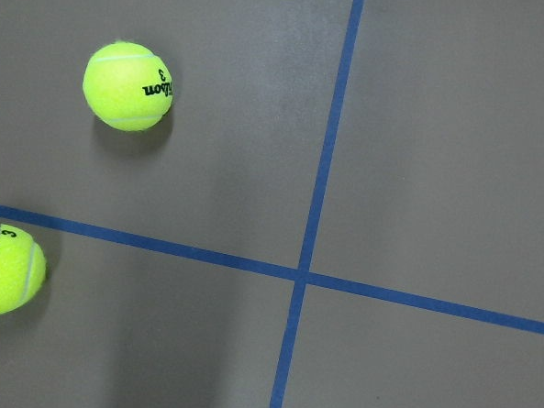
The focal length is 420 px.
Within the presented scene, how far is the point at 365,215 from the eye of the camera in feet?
1.22

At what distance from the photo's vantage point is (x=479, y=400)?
0.35 meters

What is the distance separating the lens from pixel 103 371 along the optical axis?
1.146 feet

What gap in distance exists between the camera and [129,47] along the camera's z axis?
32.8 centimetres

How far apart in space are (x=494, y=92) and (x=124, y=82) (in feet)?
1.07

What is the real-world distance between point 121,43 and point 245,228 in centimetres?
17.8

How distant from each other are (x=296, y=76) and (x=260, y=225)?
141 mm

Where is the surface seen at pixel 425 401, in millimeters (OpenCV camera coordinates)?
(128, 165, 352)

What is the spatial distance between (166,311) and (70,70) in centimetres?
23.2

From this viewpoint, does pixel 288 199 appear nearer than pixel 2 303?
No

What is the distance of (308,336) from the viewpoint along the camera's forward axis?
0.36 meters

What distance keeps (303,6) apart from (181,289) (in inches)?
11.09

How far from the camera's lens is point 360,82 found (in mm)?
389

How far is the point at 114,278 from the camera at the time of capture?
0.36m

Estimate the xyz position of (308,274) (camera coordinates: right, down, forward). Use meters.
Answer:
(0.032, 0.061, 0.364)

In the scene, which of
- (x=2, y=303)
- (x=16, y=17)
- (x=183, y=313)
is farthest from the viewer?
(x=16, y=17)

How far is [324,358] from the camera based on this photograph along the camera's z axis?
35.5 centimetres

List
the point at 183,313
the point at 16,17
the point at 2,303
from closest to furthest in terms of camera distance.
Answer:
the point at 2,303 < the point at 183,313 < the point at 16,17

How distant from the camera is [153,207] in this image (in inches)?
14.51

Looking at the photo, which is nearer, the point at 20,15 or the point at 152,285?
the point at 152,285

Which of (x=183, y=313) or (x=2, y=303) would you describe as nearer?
(x=2, y=303)

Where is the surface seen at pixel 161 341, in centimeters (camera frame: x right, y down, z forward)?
(-9.1, 11.4, 35.4)

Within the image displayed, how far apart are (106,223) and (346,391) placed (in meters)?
0.25
